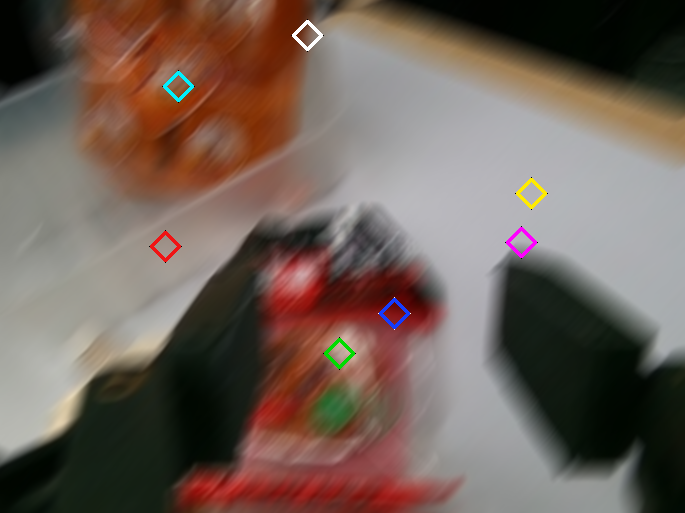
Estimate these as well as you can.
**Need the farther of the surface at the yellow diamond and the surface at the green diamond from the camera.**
the surface at the yellow diamond

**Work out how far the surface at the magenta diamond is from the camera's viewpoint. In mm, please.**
Depth: 258 mm.

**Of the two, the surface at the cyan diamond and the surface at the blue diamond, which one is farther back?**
Looks like the surface at the cyan diamond.

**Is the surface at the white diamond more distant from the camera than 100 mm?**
yes

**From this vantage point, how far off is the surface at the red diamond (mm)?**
The surface at the red diamond sits about 257 mm away.

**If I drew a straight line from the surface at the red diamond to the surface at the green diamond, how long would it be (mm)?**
About 119 mm apart.

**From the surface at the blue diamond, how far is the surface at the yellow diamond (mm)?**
Looks like 125 mm.

